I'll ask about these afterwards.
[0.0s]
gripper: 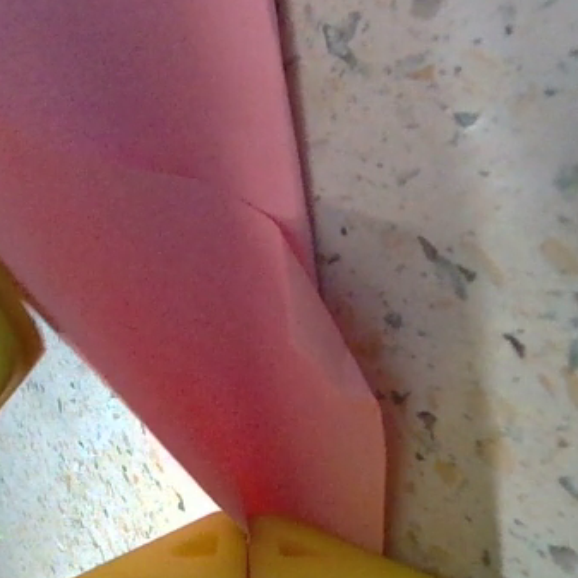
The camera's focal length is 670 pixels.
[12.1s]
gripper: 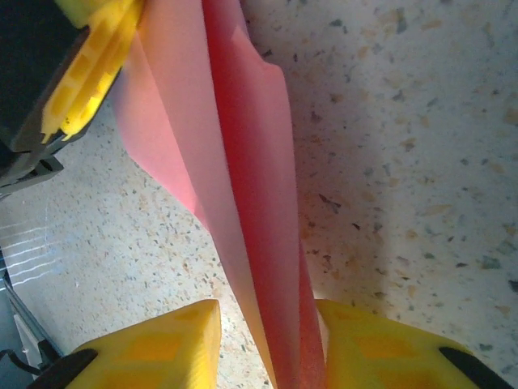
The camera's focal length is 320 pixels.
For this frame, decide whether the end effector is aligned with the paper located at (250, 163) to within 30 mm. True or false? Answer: False
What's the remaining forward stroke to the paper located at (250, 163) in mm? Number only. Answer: 17
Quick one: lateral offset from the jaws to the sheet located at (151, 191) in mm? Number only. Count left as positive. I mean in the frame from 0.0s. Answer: 11
